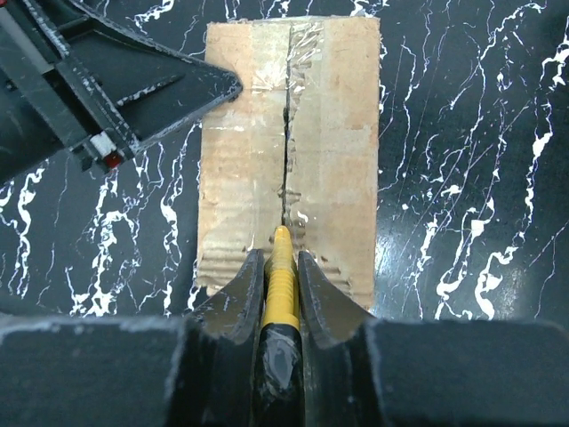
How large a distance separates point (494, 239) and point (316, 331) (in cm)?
38.0

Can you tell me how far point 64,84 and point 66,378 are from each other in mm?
167

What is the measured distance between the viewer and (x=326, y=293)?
0.097 meters

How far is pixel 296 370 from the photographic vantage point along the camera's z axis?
88 millimetres

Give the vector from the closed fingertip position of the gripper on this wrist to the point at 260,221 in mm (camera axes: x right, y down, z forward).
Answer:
(-14, -17, 51)

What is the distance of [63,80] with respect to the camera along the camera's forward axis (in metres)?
0.155

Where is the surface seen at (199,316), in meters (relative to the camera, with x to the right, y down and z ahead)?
(-0.021, 0.023, 0.081)

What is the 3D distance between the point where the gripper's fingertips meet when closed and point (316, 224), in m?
0.051

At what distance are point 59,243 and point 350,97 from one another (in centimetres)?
46.4

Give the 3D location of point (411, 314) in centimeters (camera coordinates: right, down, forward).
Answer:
(14.0, 11.1, 39.5)

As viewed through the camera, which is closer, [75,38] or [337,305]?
[337,305]

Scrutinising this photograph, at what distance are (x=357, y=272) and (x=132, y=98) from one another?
0.485 feet

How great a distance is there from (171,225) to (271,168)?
28.6 cm

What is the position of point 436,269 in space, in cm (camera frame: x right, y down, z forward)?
(16.7, 5.8, 39.0)

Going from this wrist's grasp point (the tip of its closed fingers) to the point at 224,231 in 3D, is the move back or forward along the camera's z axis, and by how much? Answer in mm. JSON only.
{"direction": "forward", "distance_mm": 56}

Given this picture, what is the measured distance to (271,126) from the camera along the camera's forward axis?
0.201 meters

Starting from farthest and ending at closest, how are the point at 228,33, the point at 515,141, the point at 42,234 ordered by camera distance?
the point at 42,234
the point at 515,141
the point at 228,33

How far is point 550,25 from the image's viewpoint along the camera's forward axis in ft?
1.209

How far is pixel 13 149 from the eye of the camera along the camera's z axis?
0.515ft

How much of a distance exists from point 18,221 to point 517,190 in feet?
2.114

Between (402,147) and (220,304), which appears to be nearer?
(220,304)

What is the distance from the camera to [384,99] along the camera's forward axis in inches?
15.72

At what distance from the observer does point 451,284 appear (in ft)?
1.271

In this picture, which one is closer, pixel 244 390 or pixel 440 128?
pixel 244 390

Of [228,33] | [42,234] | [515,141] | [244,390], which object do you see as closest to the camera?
[244,390]

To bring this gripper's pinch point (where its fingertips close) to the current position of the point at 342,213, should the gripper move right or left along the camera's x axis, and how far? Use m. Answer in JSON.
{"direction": "right", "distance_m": 0.032}

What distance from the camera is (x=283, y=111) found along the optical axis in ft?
0.659
